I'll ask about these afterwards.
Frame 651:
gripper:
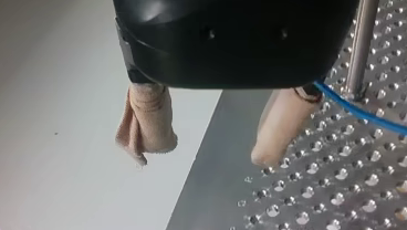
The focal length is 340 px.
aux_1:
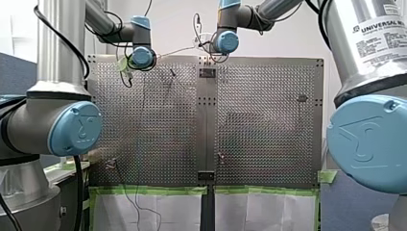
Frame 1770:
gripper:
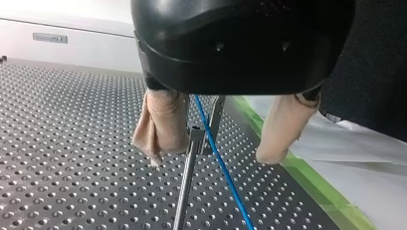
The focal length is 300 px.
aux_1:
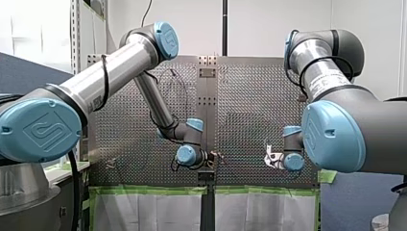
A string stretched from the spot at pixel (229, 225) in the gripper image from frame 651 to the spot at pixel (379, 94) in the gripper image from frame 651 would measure 16.3 centimetres.
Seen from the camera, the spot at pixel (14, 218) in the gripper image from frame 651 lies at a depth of 114.8 centimetres.
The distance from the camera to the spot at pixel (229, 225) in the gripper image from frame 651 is 24.1 centimetres.
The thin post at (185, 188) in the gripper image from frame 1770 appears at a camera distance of 23.0 centimetres.
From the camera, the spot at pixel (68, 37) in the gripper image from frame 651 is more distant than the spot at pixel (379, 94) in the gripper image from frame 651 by 143.0 centimetres.
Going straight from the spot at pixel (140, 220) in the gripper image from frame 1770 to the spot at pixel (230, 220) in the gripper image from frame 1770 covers 9.2 centimetres.
